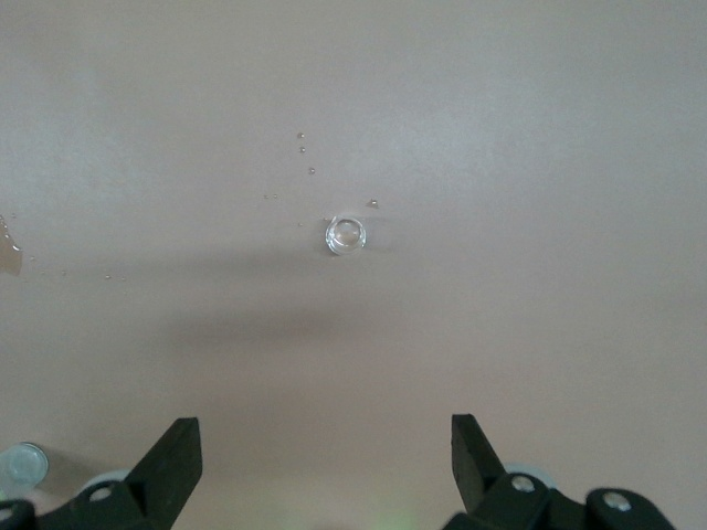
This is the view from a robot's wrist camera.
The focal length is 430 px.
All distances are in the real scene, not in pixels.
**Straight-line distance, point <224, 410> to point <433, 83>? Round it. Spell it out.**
Fifty-six centimetres.

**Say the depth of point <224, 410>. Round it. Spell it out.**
Sixty-five centimetres.

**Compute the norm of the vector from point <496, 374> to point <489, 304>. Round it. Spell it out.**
Eleven centimetres.

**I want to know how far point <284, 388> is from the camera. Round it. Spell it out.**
Sixty-four centimetres.

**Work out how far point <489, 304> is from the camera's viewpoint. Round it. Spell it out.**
Sixty-one centimetres.

